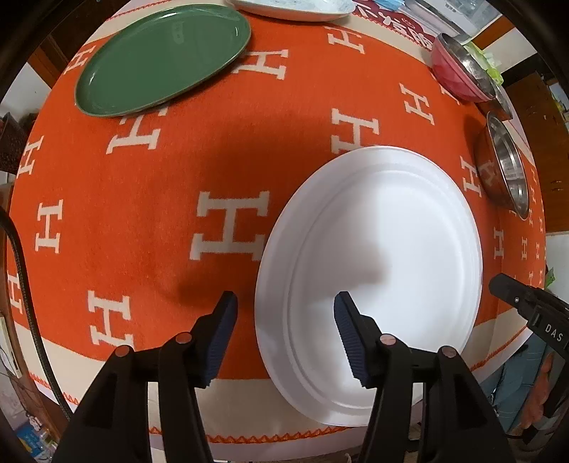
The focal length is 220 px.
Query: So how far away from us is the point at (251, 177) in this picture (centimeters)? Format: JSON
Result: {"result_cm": 13.5}
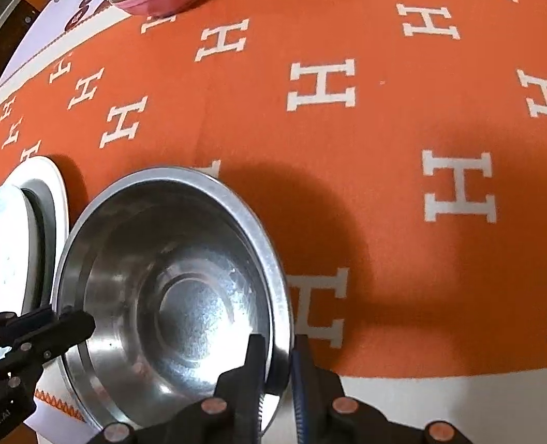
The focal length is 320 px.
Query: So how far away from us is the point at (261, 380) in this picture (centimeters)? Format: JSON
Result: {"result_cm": 8.7}
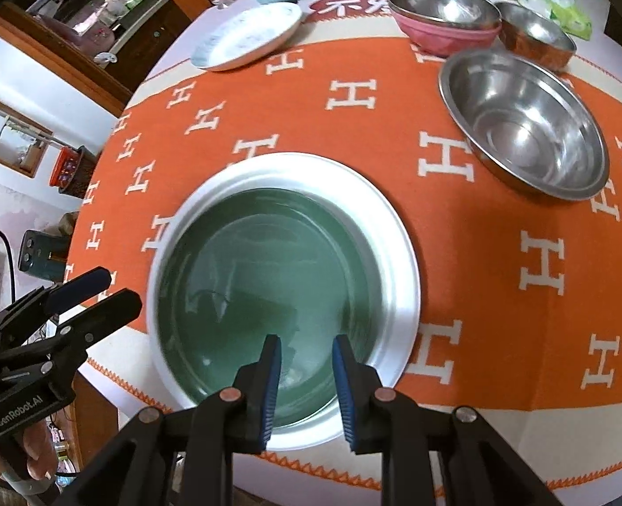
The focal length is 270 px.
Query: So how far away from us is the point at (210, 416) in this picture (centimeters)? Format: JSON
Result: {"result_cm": 6.3}
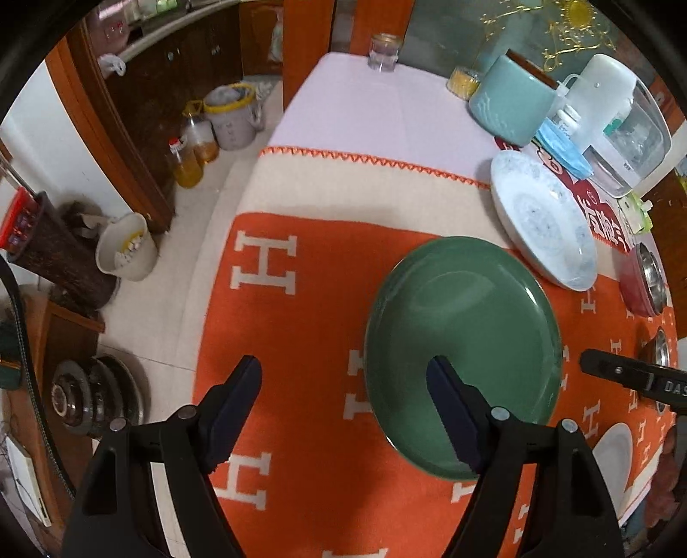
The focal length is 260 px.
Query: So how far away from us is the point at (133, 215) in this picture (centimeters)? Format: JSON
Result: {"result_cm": 77.3}
